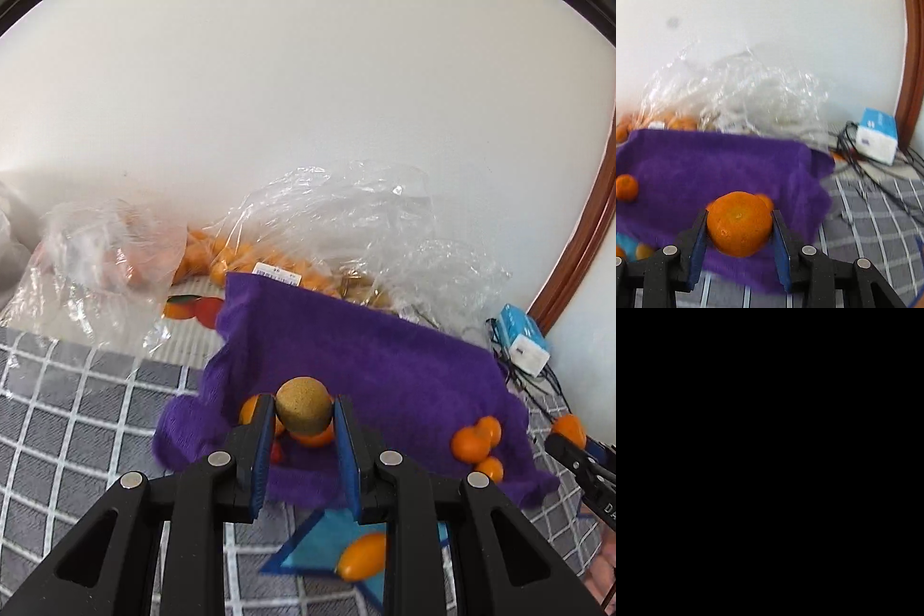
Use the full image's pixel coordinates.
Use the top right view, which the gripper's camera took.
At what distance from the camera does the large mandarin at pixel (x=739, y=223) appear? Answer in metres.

0.090 m

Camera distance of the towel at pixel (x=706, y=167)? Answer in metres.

0.289 m

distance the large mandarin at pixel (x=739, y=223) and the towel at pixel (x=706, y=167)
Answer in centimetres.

21.8 cm

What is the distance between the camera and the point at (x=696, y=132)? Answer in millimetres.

318 mm

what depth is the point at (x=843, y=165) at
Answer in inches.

12.5 in

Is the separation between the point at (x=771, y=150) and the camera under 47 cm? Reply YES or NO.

YES

